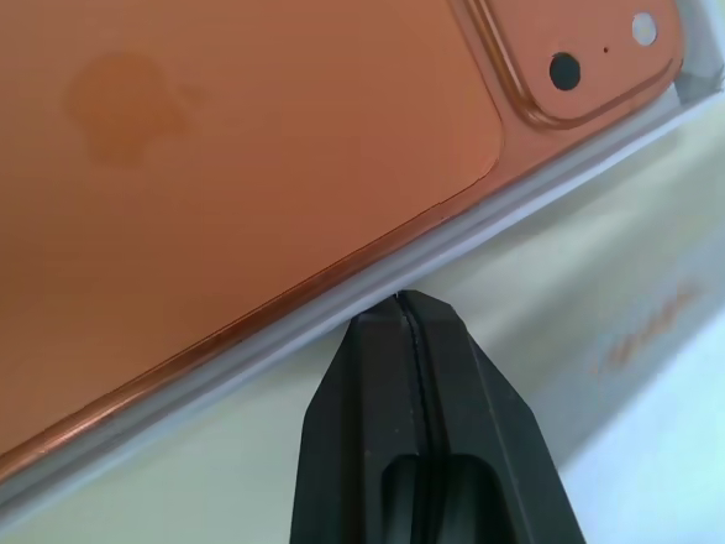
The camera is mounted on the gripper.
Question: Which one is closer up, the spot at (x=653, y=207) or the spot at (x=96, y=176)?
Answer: spot at (x=96, y=176)

